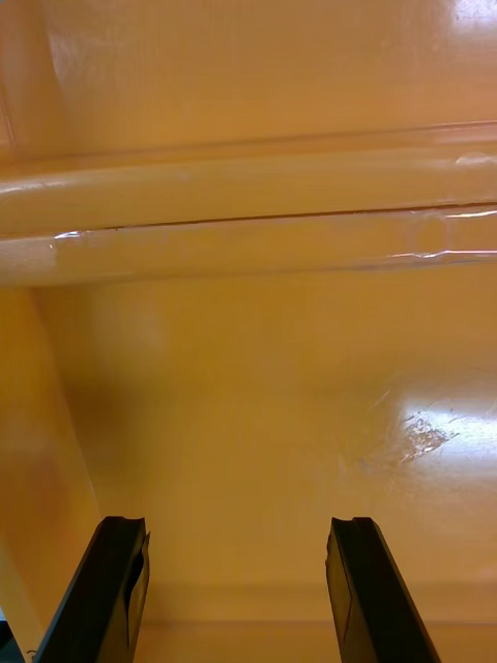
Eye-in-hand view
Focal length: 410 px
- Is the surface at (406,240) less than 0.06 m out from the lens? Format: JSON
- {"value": false}
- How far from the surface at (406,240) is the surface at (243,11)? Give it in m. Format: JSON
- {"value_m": 0.104}
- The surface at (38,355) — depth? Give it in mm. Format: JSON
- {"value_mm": 194}
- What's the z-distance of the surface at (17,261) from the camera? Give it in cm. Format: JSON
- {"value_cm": 11.6}
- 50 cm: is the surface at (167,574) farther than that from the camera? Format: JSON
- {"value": false}
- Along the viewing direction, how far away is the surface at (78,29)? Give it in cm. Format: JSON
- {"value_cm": 14.6}
